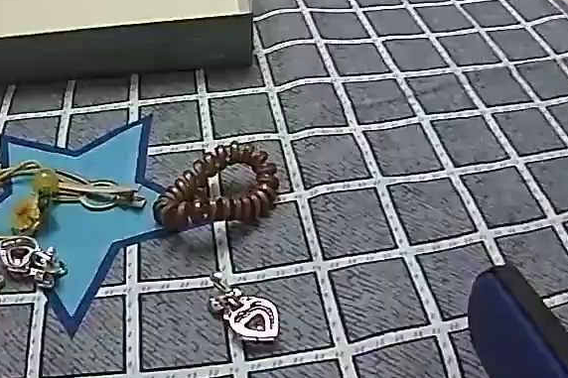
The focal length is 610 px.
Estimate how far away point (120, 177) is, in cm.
30.2
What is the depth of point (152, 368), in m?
0.214
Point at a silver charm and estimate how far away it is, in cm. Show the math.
Position in the image: (250, 315)
Edges: (211, 297), (279, 333)
Size in the image = sqrt((279 - 211)^2 + (333 - 297)^2) = 77 px
Actual size ≈ 3.1 cm
Distance from the camera = focal length * actual size / size in the image = 610 * 3.1 / 77 = 24.6 cm
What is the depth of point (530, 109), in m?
0.324
